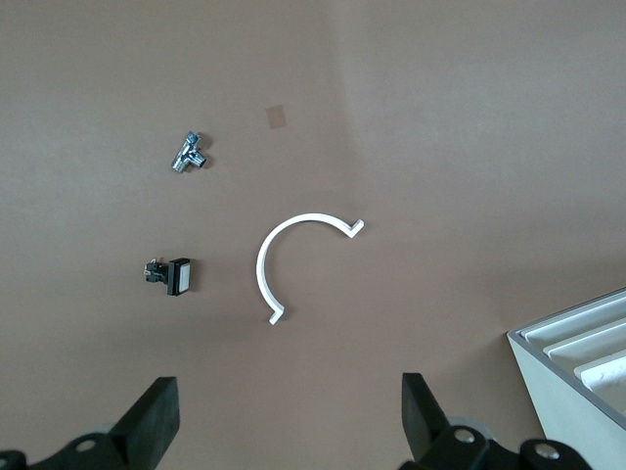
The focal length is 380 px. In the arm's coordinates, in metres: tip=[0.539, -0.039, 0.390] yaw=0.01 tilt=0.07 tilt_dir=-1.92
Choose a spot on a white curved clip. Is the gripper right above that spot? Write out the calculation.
White curved clip: pixel (307, 217)
Spot straight below the gripper: (316, 239)
Error right in the picture ≈ -0.012 m
Error up in the picture ≈ 0.032 m
Picture right, in the arm's axes = (cos(yaw), sin(yaw)) = (cos(0.01), sin(0.01)) = (1.000, 0.010)
Picture up, in the arm's axes = (-sin(yaw), cos(yaw)) = (-0.010, 1.000)
Move = error right × picture right + error up × picture up = -0.012 × (1.000, 0.010) + 0.032 × (-0.010, 1.000) = (-0.012, 0.032) m
New position = tip + move = (0.539, -0.039) + (-0.012, 0.032) = (0.527, -0.007) m
Length of the move = √((-0.012)² + 0.032²) = 0.034 m
Lined up (within 0.02 m)? 0.034 ≥ 0.02, so no
